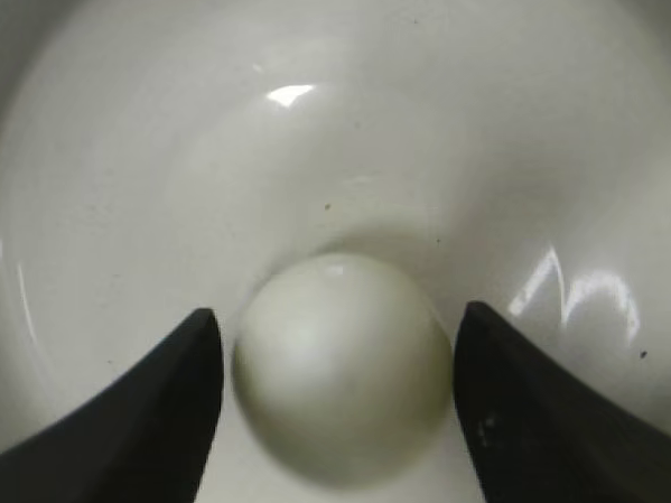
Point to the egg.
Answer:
[341,365]

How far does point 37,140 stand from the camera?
144 mm

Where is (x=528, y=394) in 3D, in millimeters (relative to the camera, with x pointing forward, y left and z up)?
(86, -30, -22)

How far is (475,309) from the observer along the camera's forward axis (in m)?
0.117

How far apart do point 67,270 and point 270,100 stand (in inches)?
2.88

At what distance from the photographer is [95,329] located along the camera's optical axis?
15.6cm

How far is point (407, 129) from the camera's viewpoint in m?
0.134

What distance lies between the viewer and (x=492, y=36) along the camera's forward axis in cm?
12.2

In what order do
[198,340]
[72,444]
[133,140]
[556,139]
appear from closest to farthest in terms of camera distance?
[72,444]
[198,340]
[556,139]
[133,140]

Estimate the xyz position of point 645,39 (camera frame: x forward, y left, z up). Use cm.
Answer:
(10.7, -6.1, 4.2)

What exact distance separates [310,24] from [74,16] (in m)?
0.057

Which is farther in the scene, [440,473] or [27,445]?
[440,473]

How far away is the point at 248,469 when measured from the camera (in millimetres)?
162

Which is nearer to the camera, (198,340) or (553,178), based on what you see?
(198,340)

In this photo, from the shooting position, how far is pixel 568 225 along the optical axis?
131mm

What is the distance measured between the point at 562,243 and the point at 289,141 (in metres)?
0.072

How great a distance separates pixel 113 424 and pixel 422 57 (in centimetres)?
10.0

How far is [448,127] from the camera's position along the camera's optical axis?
0.132 metres
